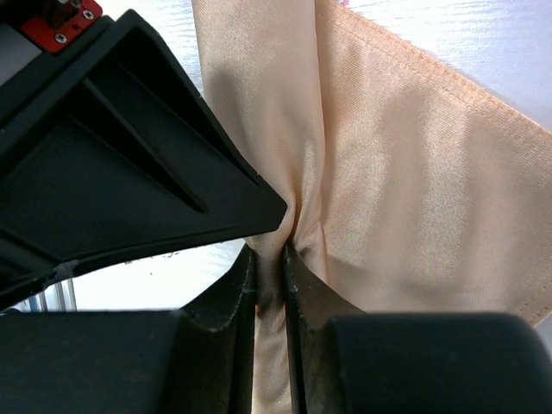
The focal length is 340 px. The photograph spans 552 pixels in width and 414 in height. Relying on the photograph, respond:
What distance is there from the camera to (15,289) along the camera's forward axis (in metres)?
0.062

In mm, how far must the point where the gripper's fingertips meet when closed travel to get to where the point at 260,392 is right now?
70

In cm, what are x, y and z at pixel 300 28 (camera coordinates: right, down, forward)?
(1.0, -6.6, 12.4)

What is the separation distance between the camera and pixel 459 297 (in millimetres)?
124

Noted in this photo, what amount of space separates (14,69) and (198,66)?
99 millimetres

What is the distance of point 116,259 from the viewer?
7.8cm

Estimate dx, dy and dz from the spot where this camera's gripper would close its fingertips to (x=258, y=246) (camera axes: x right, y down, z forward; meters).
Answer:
(-0.004, -0.006, -0.015)

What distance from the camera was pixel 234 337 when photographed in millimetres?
63

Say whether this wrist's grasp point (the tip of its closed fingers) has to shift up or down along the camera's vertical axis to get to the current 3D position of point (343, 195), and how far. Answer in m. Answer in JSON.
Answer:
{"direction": "up", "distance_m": 0.026}

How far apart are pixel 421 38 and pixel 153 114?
0.091 meters

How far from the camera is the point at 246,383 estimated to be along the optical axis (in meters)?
0.085

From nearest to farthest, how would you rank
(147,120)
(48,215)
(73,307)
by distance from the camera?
(48,215)
(147,120)
(73,307)

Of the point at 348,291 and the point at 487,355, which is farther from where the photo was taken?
the point at 348,291

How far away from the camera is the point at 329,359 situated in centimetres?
3.9

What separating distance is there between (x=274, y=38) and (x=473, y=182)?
8.7 cm

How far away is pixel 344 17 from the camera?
0.122m

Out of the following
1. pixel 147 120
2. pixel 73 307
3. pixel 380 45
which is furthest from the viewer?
pixel 73 307

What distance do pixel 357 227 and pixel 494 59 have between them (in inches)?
2.86

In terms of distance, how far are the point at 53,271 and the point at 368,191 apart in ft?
0.348

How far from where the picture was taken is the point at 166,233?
0.297 ft

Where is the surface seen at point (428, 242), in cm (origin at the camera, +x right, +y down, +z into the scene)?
(5.8, 1.3, 12.6)

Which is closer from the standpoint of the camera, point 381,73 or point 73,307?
point 381,73

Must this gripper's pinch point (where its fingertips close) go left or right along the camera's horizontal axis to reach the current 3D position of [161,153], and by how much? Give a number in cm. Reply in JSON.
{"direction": "left", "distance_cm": 3.0}

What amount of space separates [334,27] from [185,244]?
0.096 meters

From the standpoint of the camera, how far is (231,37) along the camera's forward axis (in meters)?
0.128

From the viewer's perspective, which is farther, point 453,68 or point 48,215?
point 453,68

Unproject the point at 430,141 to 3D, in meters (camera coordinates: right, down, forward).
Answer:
(0.055, -0.023, 0.117)
